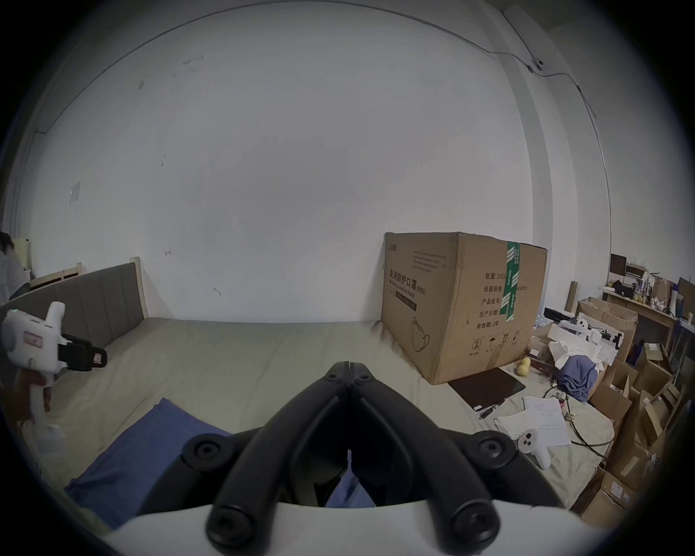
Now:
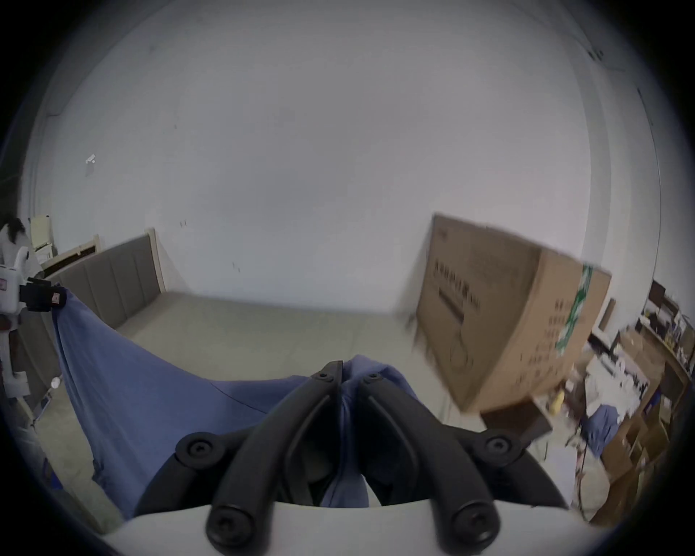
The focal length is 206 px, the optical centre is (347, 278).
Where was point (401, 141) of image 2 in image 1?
[353, 174]
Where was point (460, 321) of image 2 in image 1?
[414, 309]
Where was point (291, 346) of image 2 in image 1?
[273, 351]
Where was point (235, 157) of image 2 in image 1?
[216, 192]
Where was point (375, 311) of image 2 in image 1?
[344, 321]
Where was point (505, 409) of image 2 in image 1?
[472, 379]
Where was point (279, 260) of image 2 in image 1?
[256, 281]
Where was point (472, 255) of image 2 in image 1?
[414, 255]
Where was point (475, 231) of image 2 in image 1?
[414, 237]
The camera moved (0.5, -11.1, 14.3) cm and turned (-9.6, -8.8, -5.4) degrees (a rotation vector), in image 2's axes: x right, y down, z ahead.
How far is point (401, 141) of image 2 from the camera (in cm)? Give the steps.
Same point in image 1: (353, 174)
Lens distortion: too large to triangulate
Estimated depth ≈ 73.1 cm
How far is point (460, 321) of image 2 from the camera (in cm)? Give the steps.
Same point in image 1: (414, 309)
Lens distortion: too large to triangulate
Estimated depth ≈ 59.3 cm
